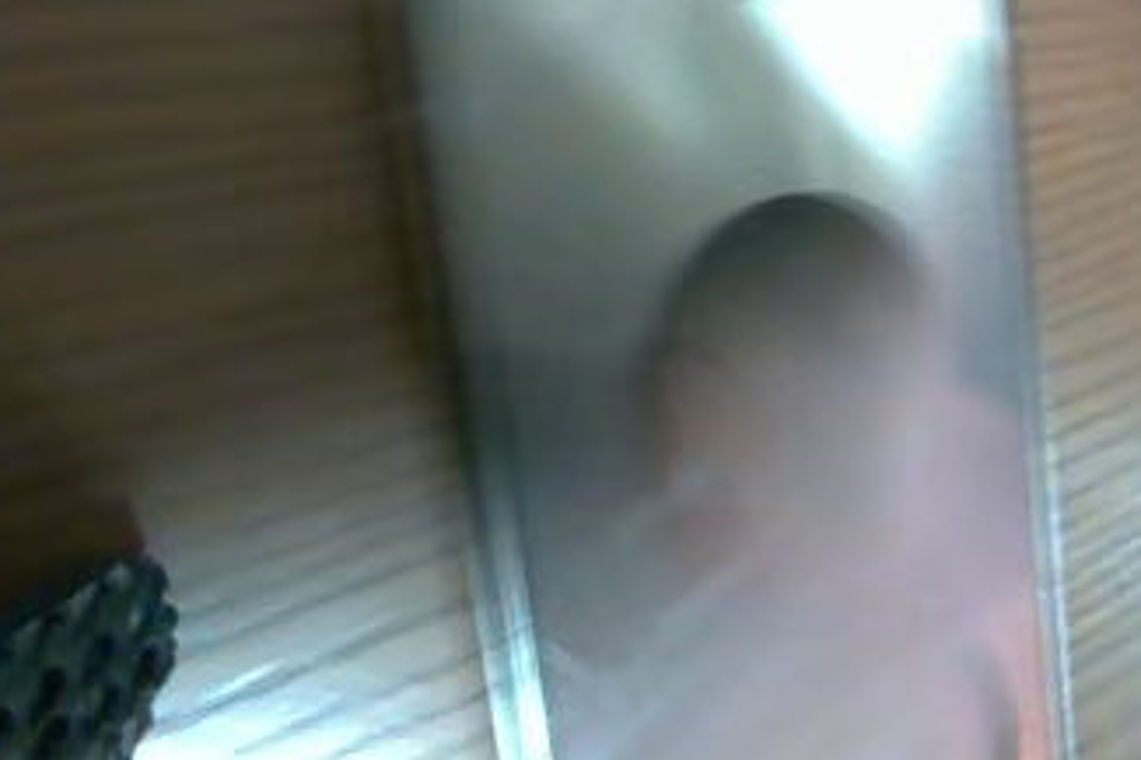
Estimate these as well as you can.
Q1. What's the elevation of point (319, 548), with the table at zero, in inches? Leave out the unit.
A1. 0.0

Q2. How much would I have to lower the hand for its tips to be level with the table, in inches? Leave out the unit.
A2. 1.1

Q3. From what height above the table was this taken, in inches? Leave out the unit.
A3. 4.1

